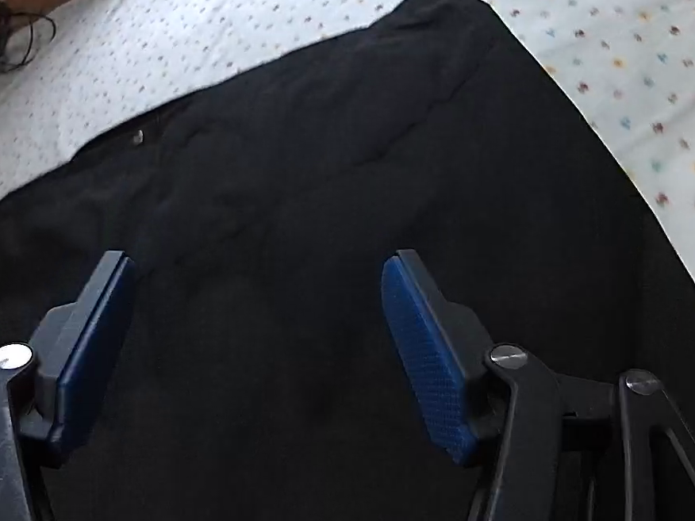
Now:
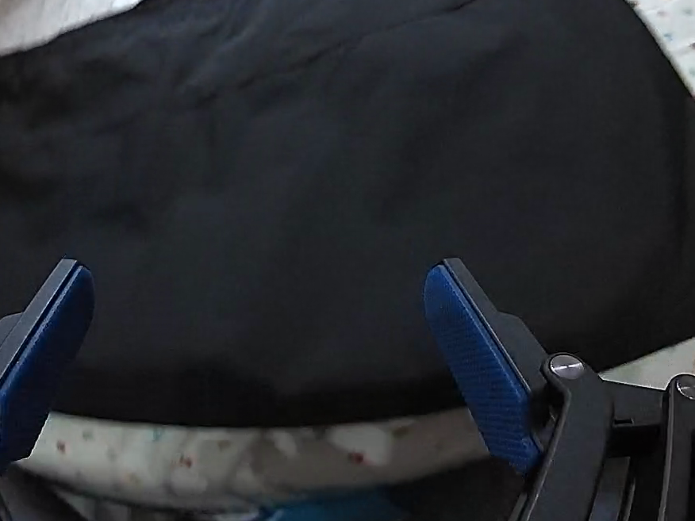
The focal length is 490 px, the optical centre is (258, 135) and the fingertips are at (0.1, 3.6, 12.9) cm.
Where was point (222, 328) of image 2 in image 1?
out of view
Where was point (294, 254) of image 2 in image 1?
[242, 449]
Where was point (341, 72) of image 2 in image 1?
[267, 249]
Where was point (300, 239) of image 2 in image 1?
[245, 434]
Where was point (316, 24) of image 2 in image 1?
[239, 187]
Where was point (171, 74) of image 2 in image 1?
[110, 248]
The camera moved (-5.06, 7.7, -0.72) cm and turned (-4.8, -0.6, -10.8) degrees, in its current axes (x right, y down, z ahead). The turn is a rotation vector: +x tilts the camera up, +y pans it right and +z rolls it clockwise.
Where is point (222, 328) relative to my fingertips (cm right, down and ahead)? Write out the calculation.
In image 1: out of view, so can't triangulate
Estimated depth ≈ 21.8 cm
Right of the camera ≈ -1.7 cm
Down from the camera ≈ 9.1 cm
Offset = (right, down, depth) - fingertips = (-1.7, 9.1, 21.8) - (0.1, 3.6, 12.9) = (-1.8, 5.5, 8.9) cm
Between the fingers? no
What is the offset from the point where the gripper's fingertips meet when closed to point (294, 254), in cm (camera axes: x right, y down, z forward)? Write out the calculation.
In image 1: (242, 449)
Lens distortion: too large to triangulate
Estimated depth ≈ 22.9 cm
Right of the camera = (x - centre x) · depth / focal length = (294 - 258) · 22.9 / 490 = 1.7 cm
Down from the camera = (y - centre y) · depth / focal length = (254 - 135) · 22.9 / 490 = 5.6 cm
Offset = (right, down, depth) - fingertips = (1.7, 5.6, 22.9) - (0.1, 3.6, 12.9) = (1.6, 2.0, 10.0) cm
Between the fingers? no
